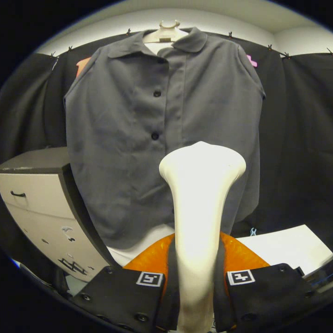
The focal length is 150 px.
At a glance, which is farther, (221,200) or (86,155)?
(86,155)

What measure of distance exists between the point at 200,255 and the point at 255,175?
0.993 ft

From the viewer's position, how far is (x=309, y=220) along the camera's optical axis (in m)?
0.715

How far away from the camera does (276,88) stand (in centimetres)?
73.4

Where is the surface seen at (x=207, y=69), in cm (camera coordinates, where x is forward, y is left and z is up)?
(25.9, -7.6, 24.6)

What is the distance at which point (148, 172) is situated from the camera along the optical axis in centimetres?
30.7

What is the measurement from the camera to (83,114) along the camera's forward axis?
289mm

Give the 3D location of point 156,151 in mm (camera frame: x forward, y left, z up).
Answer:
(299, 21, 34)

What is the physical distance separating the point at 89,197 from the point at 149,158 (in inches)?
7.16

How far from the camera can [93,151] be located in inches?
11.87

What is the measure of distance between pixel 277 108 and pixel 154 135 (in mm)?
1002

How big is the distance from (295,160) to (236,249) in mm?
1080

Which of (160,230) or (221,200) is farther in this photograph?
(160,230)

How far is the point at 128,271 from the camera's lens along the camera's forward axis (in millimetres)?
67

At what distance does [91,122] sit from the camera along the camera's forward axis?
29.3 cm

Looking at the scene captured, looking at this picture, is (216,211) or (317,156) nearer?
(216,211)

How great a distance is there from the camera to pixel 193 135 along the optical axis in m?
0.291
